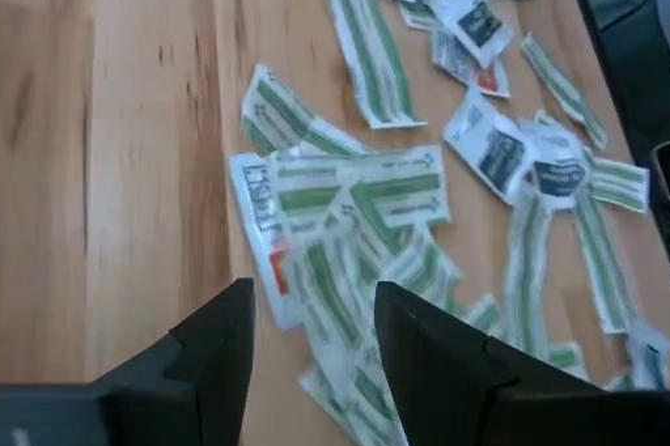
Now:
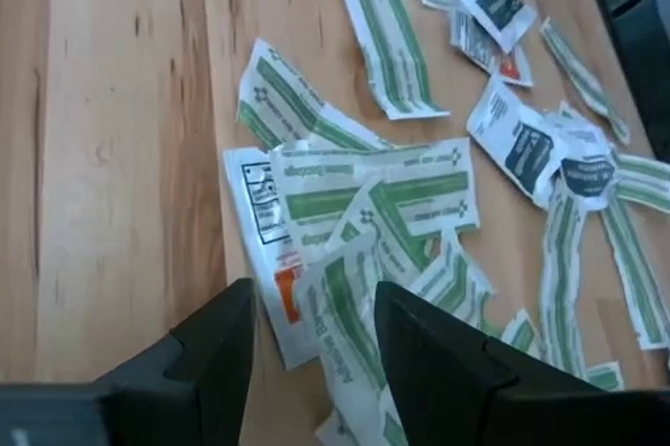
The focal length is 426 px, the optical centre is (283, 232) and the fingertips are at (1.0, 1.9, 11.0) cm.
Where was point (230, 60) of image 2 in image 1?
[236, 81]
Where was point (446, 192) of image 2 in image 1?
[420, 191]
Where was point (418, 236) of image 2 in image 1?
[393, 227]
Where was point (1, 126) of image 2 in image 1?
[59, 136]
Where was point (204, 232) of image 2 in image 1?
[213, 221]
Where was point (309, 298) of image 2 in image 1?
[295, 274]
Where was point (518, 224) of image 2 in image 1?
[488, 219]
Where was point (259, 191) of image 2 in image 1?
[257, 189]
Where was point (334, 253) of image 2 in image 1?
[317, 238]
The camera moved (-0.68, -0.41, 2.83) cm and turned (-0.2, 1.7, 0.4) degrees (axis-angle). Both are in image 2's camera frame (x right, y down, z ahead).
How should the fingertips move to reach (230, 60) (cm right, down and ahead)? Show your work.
Same point in image 1: (236, 81)
Lens distortion: small
With the camera's turn undone = (236, 81) rotated by (0.2, -1.7, -0.4) degrees = (222, 79)
Parallax in y = 79 - 60 = 19 px
Pixels from centre = 79 - 232 = -153 px
Depth = (focal length * move down - pixels from centre * move ahead) / parallax = (426 * (-0.41) - (-153) * 2.83) / 19 = (-174.66 - (-432.99)) / 19 = 258.33 / 19 = 13.6 cm
Right of the camera = (x - centre x) * depth / focal length = (230 - 283) * 13.6 / 426 = -1.7 cm
Down from the camera = (y - centre y) * depth / focal length = (60 - 232) * 13.6 / 426 = -5.5 cm
Offset = (right, down, depth) - fingertips = (-1.7, -5.5, 13.6) - (1.0, 1.9, 11.0) = (-2.7, -7.4, 2.6) cm
If I closed now, would that point be between the fingertips? no
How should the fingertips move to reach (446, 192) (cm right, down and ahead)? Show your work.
Same point in image 1: (420, 191)
Lens distortion: small
With the camera's turn undone = (420, 191) rotated by (0.2, -1.7, -0.4) degrees = (406, 189)
Parallax in x = 406 - 446 = -40 px
Pixels from centre = 406 - 283 = 123 px
Depth = (focal length * move right - pixels from centre * move ahead) / parallax = (426 * (-0.68) - 123 * 2.83) / (-40) = (-289.68 - 348.09) / (-40) = -637.77 / (-40) = 15.9 cm
Right of the camera = (x - centre x) * depth / focal length = (446 - 283) * 15.9 / 426 = 6.1 cm
Down from the camera = (y - centre y) * depth / focal length = (192 - 232) * 15.9 / 426 = -1.5 cm
Offset = (right, down, depth) - fingertips = (6.1, -1.5, 15.9) - (1.0, 1.9, 11.0) = (5.1, -3.4, 4.9) cm
If I closed now, would that point be between the fingertips? no
